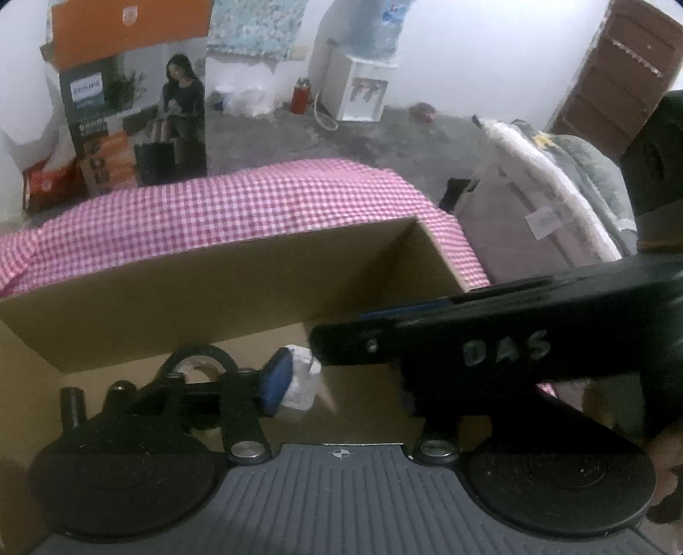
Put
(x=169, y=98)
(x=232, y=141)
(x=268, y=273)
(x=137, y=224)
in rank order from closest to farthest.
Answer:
(x=268, y=273)
(x=137, y=224)
(x=169, y=98)
(x=232, y=141)

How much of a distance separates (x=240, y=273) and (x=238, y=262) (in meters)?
0.011

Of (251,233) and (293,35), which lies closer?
(251,233)

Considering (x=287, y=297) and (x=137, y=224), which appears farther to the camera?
(x=137, y=224)

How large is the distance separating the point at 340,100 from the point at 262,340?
4.752 feet

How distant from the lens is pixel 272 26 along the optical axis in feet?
3.609

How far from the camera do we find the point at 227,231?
1.004ft

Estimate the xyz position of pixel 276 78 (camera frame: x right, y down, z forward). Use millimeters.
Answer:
(-333, -1019, 1341)

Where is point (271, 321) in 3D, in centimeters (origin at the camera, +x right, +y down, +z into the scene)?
(-5.7, 3.1, 24.9)

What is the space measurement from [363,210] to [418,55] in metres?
1.648

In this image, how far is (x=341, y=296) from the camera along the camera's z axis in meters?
0.262

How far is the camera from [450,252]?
1.202ft

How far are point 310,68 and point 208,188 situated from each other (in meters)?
1.448

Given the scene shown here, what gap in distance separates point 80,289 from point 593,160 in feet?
2.986

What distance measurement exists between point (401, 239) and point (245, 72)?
1.504 m

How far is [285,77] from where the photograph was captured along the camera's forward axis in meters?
1.355

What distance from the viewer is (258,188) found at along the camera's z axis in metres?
0.328

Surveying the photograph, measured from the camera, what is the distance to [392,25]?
43.07 inches

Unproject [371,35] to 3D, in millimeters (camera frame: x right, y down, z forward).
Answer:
(127, -1124, 1134)

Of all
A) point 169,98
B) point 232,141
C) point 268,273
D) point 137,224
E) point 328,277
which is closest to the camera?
point 268,273

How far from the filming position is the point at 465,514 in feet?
0.131

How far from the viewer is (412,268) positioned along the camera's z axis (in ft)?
0.770

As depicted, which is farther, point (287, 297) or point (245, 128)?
point (245, 128)
